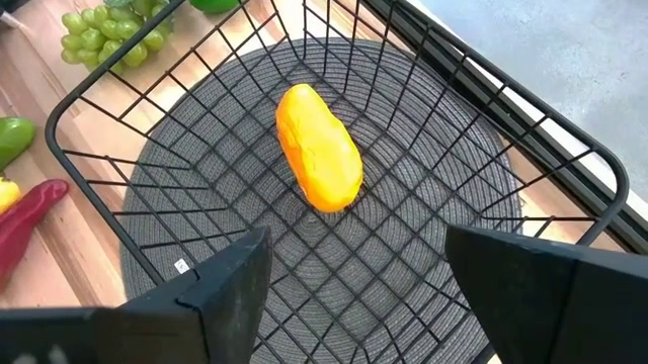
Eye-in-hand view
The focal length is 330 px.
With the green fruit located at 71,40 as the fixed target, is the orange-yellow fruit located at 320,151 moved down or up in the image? Up.
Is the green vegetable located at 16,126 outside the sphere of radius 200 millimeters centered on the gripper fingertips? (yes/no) Yes.
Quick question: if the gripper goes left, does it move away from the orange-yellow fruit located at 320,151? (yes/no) No.
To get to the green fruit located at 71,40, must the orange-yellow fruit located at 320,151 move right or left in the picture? Left.
